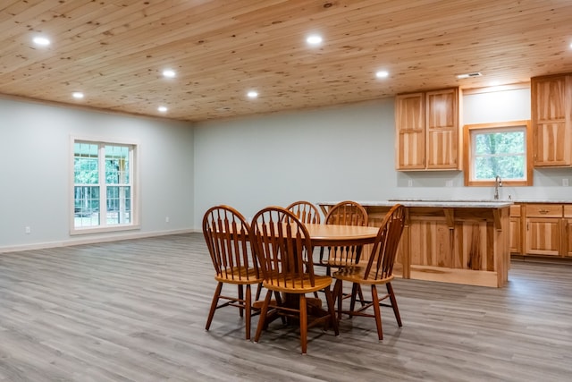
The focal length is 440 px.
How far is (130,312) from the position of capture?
365 centimetres

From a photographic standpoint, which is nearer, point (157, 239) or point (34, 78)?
point (34, 78)

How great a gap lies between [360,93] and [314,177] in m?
2.00

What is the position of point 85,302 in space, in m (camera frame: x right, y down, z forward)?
(-1.79, 1.00, 3.96)

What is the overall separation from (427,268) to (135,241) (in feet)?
18.5

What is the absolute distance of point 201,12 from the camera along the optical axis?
3.77m

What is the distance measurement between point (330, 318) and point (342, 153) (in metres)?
5.35

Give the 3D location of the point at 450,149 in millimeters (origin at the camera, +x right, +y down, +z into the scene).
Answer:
(2519, -631, 6801)

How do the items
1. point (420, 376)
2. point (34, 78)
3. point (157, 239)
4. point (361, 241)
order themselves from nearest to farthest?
point (420, 376)
point (361, 241)
point (34, 78)
point (157, 239)

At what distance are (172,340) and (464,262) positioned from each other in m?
3.15

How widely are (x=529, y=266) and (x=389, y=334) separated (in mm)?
3807

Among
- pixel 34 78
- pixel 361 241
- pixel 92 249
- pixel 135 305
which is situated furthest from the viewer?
pixel 92 249

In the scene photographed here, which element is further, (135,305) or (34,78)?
(34,78)

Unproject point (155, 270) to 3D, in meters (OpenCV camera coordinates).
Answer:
(-1.61, 0.98, 5.47)

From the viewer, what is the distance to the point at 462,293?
4.26 meters

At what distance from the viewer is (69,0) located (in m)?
3.49

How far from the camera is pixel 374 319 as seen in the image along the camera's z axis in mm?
3424

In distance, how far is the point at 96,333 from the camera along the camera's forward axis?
3.13 metres

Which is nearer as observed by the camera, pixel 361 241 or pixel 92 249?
pixel 361 241

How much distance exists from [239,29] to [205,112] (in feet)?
16.5

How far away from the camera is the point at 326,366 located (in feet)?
8.26

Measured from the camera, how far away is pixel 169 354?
2713mm

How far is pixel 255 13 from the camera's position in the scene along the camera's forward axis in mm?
3797
